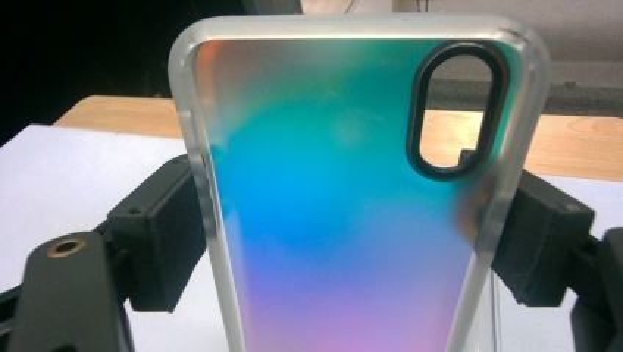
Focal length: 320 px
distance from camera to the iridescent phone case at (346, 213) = 0.085 m
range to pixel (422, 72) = 0.067 m
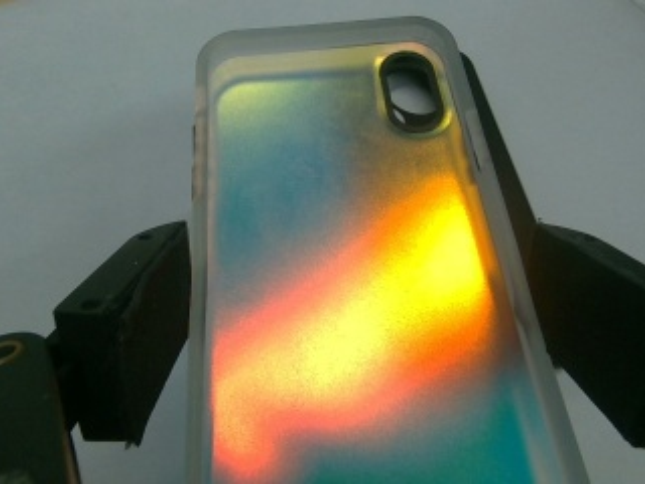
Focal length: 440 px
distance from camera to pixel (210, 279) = 0.094 m
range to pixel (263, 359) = 0.088 m
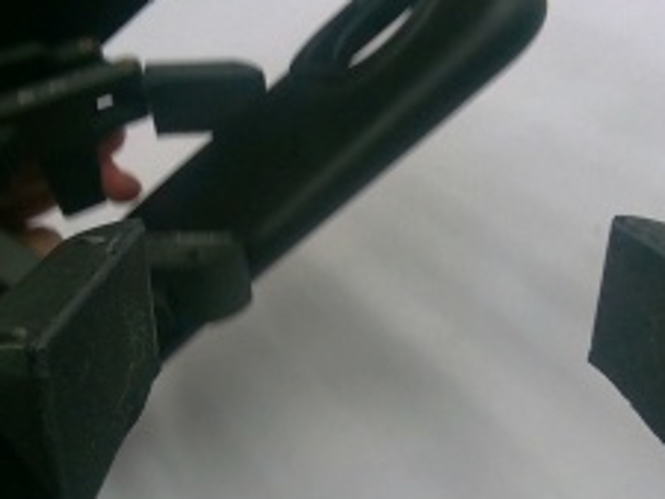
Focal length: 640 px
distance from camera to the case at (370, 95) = 0.157 m
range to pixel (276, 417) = 0.259 m
